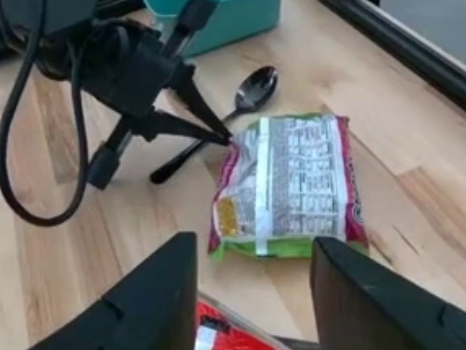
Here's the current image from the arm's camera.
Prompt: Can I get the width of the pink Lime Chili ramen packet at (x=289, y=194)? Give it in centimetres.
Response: 10.1 centimetres

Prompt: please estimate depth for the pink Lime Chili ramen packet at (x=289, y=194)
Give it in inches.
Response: The camera is 14.7 inches from the pink Lime Chili ramen packet at (x=289, y=194).

